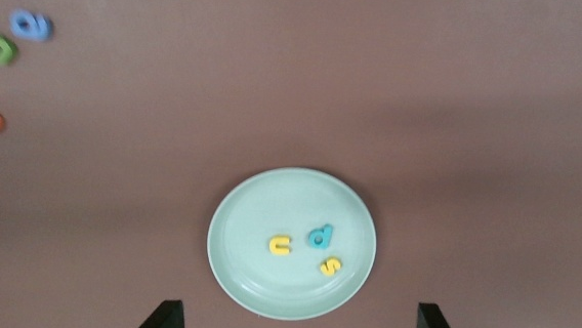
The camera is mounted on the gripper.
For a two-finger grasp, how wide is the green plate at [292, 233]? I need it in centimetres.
About 19.7 cm.

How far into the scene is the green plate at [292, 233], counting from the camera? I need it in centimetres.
About 48.4 cm.

